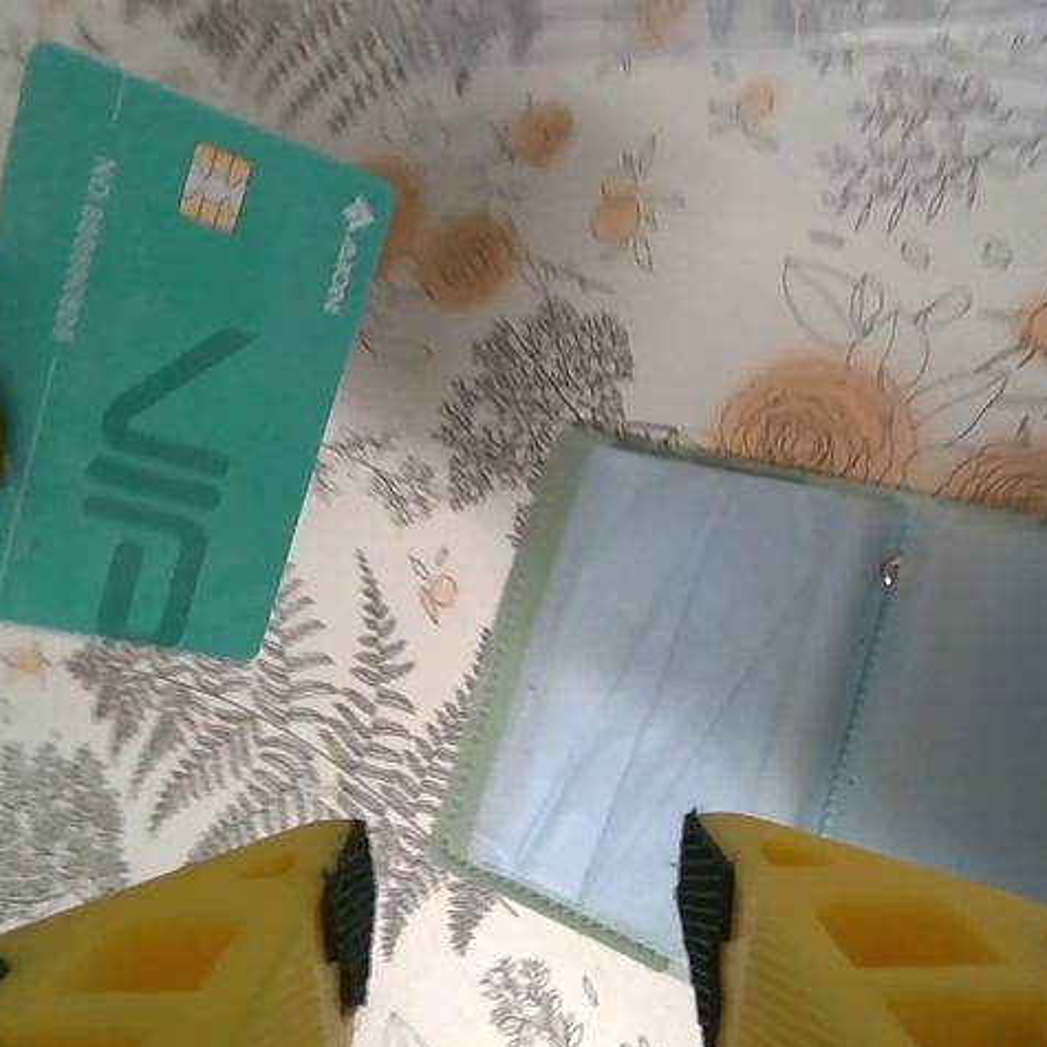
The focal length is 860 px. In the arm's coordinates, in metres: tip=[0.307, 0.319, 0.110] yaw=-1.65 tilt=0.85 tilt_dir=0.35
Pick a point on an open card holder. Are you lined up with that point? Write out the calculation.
Open card holder: at (796, 684)
Going straight down, the gripper lands at: (719, 829)
Gap right in the image ≈ 0.019 m
Gap up in the image ≈ 0.027 m
Image right, in the arm's axes = (cos(yaw), sin(yaw)) = (cos(-1.65), sin(-1.65)) = (-0.079, -0.997)
Image up, in the arm's axes = (-sin(yaw), cos(yaw)) = (0.997, -0.079)
Move = gap right · image right + gap up · image up = 0.019 · (-0.079, -0.997) + 0.027 · (0.997, -0.079) = (0.025, -0.021) m
New position = tip + move = (0.307, 0.319) + (0.025, -0.021) = (0.332, 0.298) m
Length of the move = √(0.025² + (-0.021)²) = 0.033 m
Lined up (within 0.02 m)? 0.033 ≥ 0.02, so no
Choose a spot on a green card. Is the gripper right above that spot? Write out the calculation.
Green card: at (135, 367)
Going straight down, the gripper lands at: (719, 829)
Gap right in the image ≈ -0.059 m
Gap up in the image ≈ 0.069 m
Image right, in the arm's axes = (cos(yaw), sin(yaw)) = (cos(-1.65), sin(-1.65)) = (-0.079, -0.997)
Image up, in the arm's axes = (-sin(yaw), cos(yaw)) = (0.997, -0.079)
Move = gap right · image right + gap up · image up = -0.059 · (-0.079, -0.997) + 0.069 · (0.997, -0.079) = (0.073, 0.053) m
New position = tip + move = (0.307, 0.319) + (0.073, 0.053) = (0.380, 0.372) m
Length of the move = √(0.073² + 0.053²) = 0.090 m
Lined up (within 0.02 m)? 0.090 ≥ 0.02, so no
